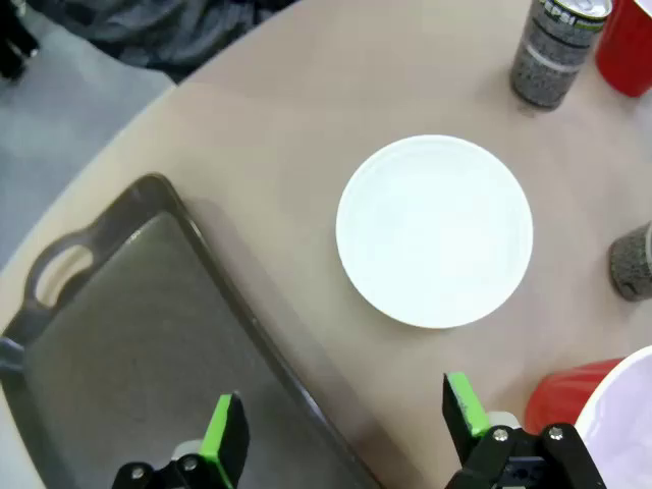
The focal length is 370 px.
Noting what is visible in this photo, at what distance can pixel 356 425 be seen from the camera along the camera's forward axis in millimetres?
225

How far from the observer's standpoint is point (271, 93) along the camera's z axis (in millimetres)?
288

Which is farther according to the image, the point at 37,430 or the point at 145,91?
the point at 145,91

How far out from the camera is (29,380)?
249 millimetres

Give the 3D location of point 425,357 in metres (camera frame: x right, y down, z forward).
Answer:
(0.072, 0.070, 0.234)

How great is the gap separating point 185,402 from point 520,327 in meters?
0.240

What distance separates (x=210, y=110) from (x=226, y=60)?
5.8 cm

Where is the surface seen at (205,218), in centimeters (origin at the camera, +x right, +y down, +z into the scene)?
(-8.4, -2.5, 26.6)

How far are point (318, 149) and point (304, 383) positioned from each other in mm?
168

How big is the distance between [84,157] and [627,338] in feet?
5.253

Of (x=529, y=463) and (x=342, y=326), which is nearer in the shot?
(x=529, y=463)

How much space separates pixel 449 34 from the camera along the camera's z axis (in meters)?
0.292

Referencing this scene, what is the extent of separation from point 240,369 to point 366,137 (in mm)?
191

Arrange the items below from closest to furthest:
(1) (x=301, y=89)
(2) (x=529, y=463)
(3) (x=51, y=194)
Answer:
(2) (x=529, y=463) < (1) (x=301, y=89) < (3) (x=51, y=194)

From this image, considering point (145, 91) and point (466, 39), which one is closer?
point (466, 39)

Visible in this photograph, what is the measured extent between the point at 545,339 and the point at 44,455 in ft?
1.427

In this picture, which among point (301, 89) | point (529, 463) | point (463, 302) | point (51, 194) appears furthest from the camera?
point (51, 194)

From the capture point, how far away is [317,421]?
0.711ft

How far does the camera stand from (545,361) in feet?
0.738

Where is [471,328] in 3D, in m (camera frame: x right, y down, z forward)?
(0.105, 0.052, 0.235)

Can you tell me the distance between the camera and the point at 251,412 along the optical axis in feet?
0.756

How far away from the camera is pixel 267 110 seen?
284 mm

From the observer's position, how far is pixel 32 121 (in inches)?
51.64
